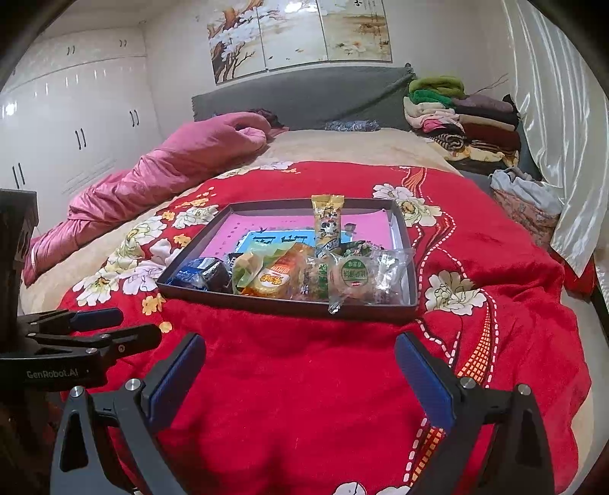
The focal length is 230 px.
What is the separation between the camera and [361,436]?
132 mm

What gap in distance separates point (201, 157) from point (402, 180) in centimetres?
68.7

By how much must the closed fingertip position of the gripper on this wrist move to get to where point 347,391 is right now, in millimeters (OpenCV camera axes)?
(35, 62, 35)

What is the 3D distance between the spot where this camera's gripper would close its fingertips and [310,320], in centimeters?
8.2

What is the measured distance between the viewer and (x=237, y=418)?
0.158m

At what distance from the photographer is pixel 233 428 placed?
0.151m

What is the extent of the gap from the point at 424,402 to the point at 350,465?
9.8 cm

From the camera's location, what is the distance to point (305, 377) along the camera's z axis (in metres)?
0.183

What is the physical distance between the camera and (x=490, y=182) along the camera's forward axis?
1.075 m

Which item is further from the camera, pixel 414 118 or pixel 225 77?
pixel 225 77

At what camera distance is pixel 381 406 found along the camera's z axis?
5.74 inches

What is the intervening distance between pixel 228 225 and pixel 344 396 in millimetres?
337

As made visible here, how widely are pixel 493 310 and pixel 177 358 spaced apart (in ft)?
0.877

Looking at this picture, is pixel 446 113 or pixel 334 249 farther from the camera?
pixel 446 113

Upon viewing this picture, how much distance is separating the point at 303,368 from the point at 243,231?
264 mm

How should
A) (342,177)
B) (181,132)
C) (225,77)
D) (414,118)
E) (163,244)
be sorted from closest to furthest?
(163,244)
(342,177)
(181,132)
(414,118)
(225,77)

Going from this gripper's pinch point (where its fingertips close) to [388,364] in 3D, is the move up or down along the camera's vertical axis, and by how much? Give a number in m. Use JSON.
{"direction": "down", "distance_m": 0.045}

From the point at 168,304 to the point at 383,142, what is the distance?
1.169 metres

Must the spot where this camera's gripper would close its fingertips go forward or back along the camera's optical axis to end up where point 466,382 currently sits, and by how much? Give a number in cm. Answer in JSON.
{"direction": "back", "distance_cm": 6.7}

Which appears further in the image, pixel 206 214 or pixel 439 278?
pixel 206 214

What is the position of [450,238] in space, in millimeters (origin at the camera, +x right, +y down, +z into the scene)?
(198, -37, 265)

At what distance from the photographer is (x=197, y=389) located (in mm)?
180

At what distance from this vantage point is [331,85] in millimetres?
1571

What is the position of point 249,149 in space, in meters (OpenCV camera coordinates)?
(-0.235, -0.523, 0.938)

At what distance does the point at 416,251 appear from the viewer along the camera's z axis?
269mm

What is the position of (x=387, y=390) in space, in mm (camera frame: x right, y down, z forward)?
(66, 96, 155)

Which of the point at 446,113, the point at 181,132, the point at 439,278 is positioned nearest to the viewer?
the point at 439,278
